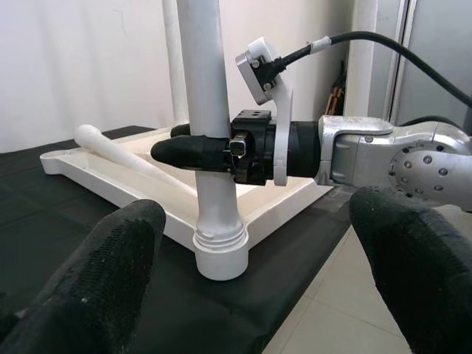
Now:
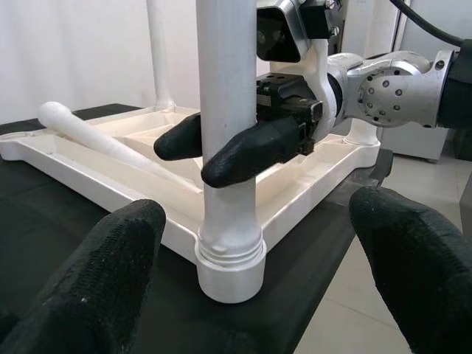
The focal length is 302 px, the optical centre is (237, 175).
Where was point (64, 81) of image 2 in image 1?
[92, 106]
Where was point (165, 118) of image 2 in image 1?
hidden
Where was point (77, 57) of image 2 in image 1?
[103, 84]
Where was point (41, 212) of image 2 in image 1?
[77, 222]
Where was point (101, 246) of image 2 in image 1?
on the gripper
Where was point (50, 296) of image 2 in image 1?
on the gripper
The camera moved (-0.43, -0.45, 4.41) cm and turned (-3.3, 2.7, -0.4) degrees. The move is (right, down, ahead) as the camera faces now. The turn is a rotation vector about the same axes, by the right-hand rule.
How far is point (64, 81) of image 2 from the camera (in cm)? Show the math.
Same point in image 1: (92, 106)
Lens distortion: small
Corrected for the turn = (92, 106) rotated by (3.3, -2.7, 0.4) degrees = (72, 84)
Disparity in x = 72 - 64 = 8 px, too small to triangulate
Depth by eye ~ 76.0 cm
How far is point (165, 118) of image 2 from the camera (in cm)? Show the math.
Same point in image 1: hidden, so can't triangulate
Depth by eye ~ 63.2 cm
